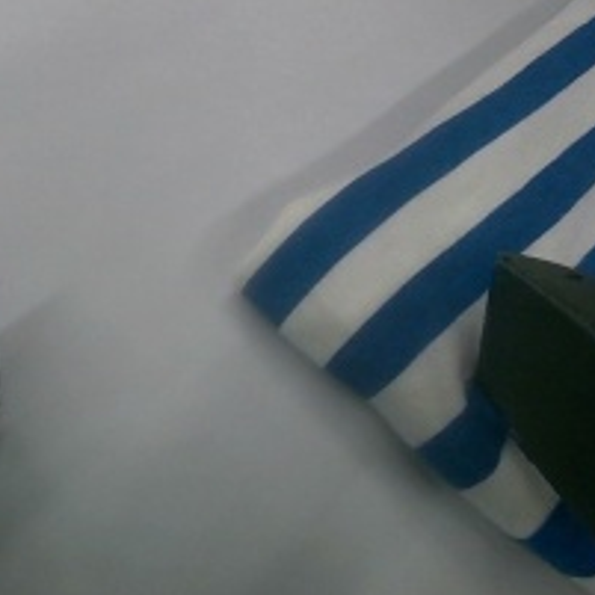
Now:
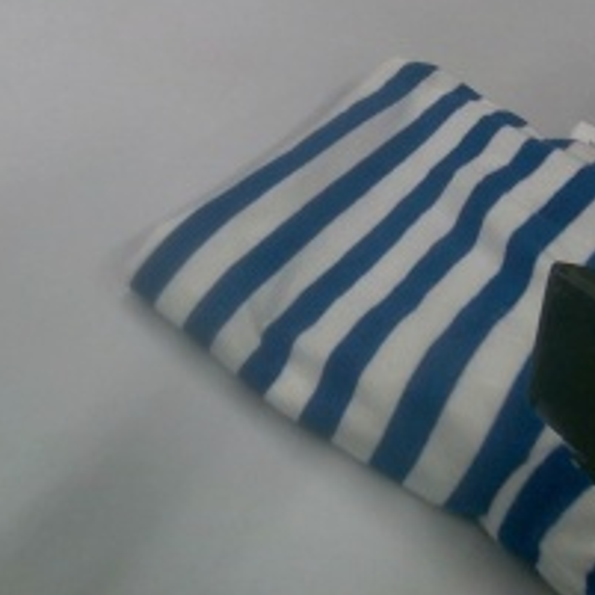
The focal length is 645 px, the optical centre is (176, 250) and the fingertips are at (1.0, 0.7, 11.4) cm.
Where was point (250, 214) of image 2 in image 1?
[440, 193]
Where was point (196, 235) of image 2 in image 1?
[352, 224]
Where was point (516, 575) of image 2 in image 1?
out of view
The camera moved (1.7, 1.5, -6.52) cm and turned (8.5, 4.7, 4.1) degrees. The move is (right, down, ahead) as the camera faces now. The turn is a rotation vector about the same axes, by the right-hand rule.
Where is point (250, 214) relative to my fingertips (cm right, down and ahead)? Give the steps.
Same point in image 1: (440, 193)
Lens distortion: small
Without the rotation = (440, 193) rotated by (-8.5, -4.7, -4.1) degrees = (378, 273)
Parallax in x = 378 - 250 = 128 px
Pixels from centre = 378 - 176 = 202 px
Depth = (focal length · move right - pixels from centre · move ahead) / parallax = (645 · 1.7 - 202 · (-6.52)) / 128 = (1096.5 - (-1317.04)) / 128 = 2413.54 / 128 = 18.9 cm
Right of the camera = (x - centre x) · depth / focal length = (250 - 176) · 18.9 / 645 = 2.2 cm
Down from the camera = (y - centre y) · depth / focal length = (214 - 250) · 18.9 / 645 = -1.1 cm
Offset = (right, down, depth) - fingertips = (2.2, -1.1, 18.9) - (1.0, 0.7, 11.4) = (1.2, -1.8, 7.5) cm
Between the fingers? no
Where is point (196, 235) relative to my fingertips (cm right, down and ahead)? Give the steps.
Same point in image 1: (352, 224)
Lens distortion: small
Without the rotation = (352, 224) rotated by (-8.5, -4.7, -4.1) degrees = (298, 309)
Parallax in x = 298 - 196 = 102 px
Pixels from centre = 298 - 176 = 122 px
Depth = (focal length · move right - pixels from centre · move ahead) / parallax = (645 · 1.7 - 122 · (-6.52)) / 102 = (1096.5 - (-795.44)) / 102 = 1891.94 / 102 = 18.5 cm
Right of the camera = (x - centre x) · depth / focal length = (196 - 176) · 18.5 / 645 = 0.6 cm
Down from the camera = (y - centre y) · depth / focal length = (235 - 250) · 18.5 / 645 = -0.4 cm
Offset = (right, down, depth) - fingertips = (0.6, -0.4, 18.5) - (1.0, 0.7, 11.4) = (-0.4, -1.1, 7.1) cm
Between the fingers? no
